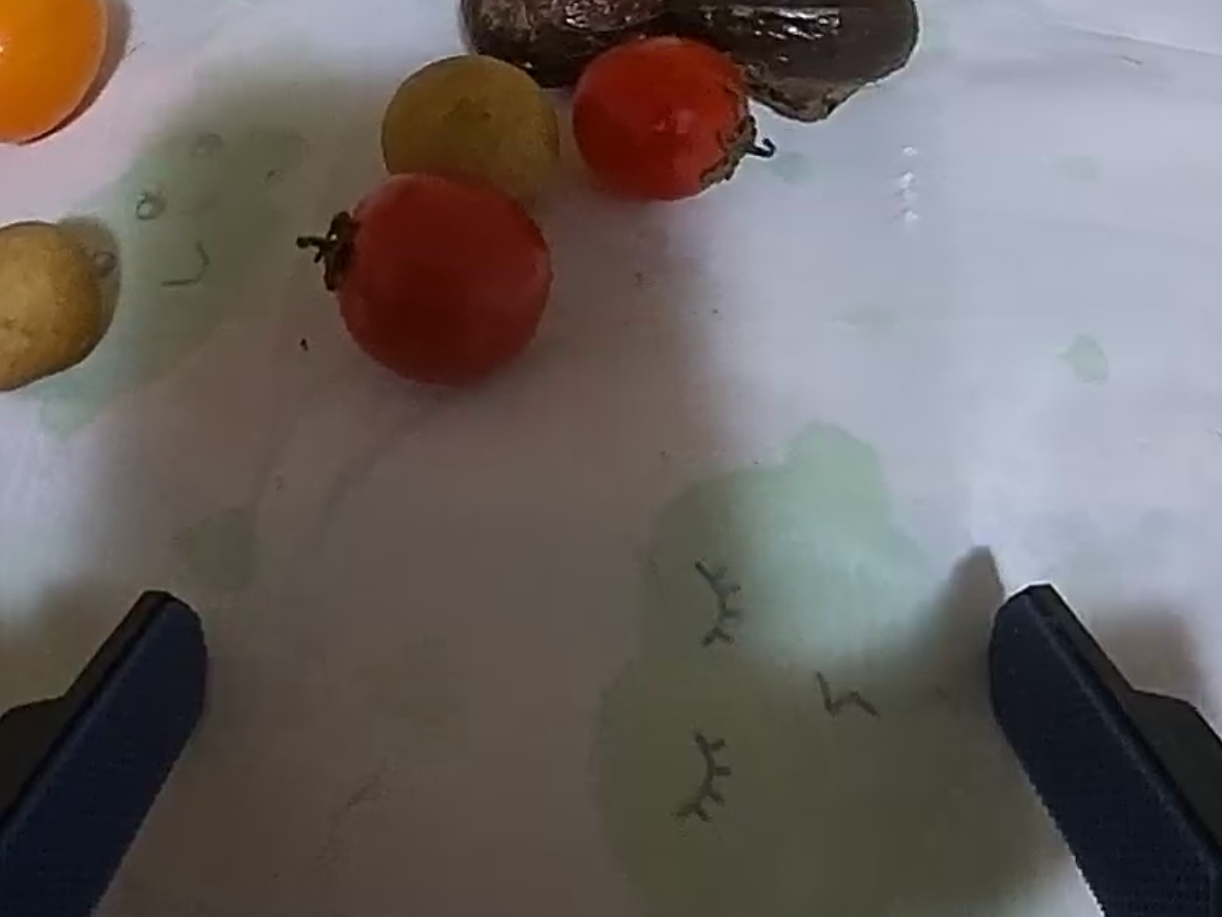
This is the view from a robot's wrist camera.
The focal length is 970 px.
Let's figure out how wide the red tomato @ x=444, y=277 is. No need to be exact.
3 cm
How far does the camera sit from the yellow-green fruit @ x=469, y=120? No need to be exact.
14 cm
